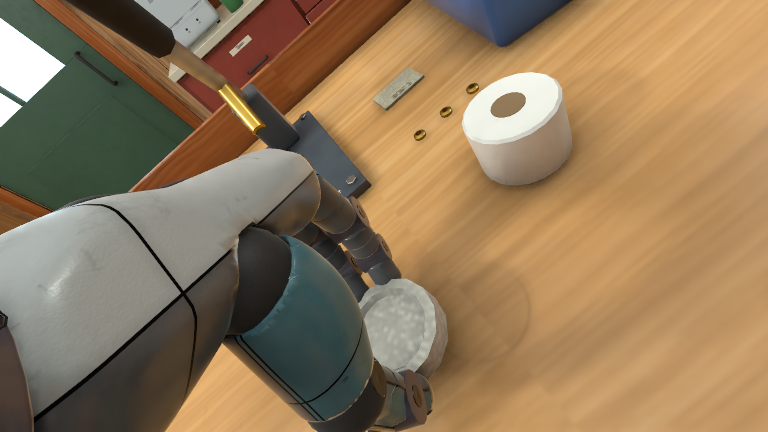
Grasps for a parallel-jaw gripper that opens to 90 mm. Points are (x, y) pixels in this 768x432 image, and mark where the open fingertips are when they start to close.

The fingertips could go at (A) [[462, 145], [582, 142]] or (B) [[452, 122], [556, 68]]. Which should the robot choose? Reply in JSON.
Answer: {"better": "A", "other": "misses"}

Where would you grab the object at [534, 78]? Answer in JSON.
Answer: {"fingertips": [[462, 158], [583, 111]]}

